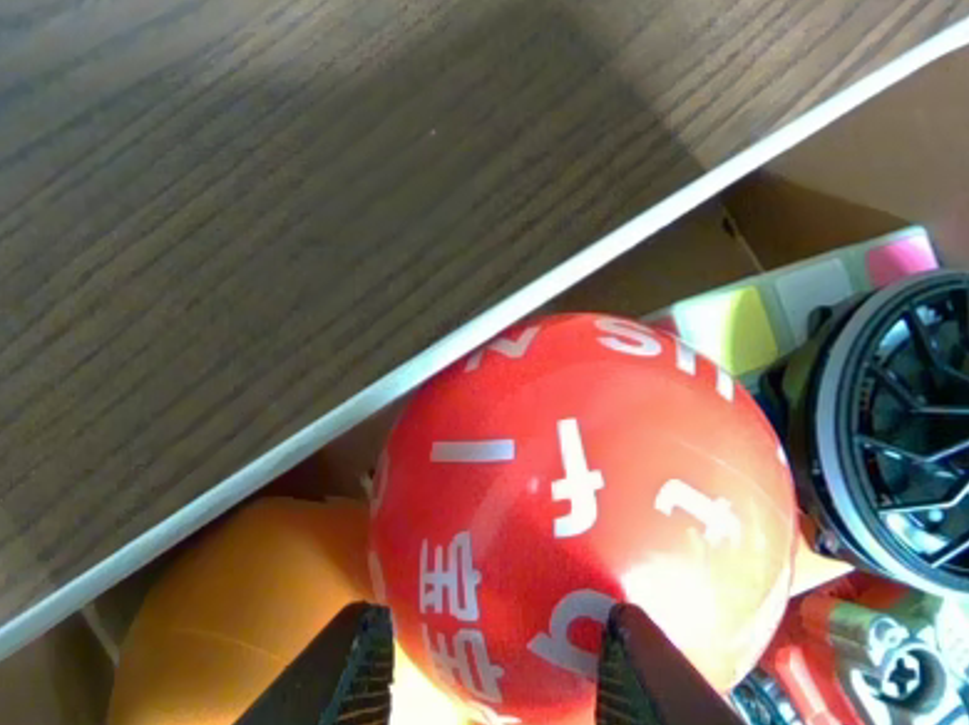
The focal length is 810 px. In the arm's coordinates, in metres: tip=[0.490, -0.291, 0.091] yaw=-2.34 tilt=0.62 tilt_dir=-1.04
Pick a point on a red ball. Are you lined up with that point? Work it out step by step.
Red ball: at (585, 537)
Where the gripper would land if lowered vertically: (464, 641)
Offset right in the image ~ 0.013 m
Offset up in the image ~ 0.013 m
Image right, in the arm's axes = (cos(yaw), sin(yaw)) = (cos(-2.34), sin(-2.34)) = (-0.696, -0.718)
Image up, in the arm's axes = (-sin(yaw), cos(yaw)) = (0.718, -0.696)
Move = offset right * image right + offset up * image up = 0.013 * (-0.696, -0.718) + 0.013 * (0.718, -0.696) = (0.000, -0.018) m
Goal = tip + move = (0.490, -0.291) + (0.000, -0.018) = (0.490, -0.309) m
Length of the move = sqrt(0.000**2 + (-0.018)**2) = 0.018 m
Lined up (within 0.02 m)? 0.018 < 0.02, so yes
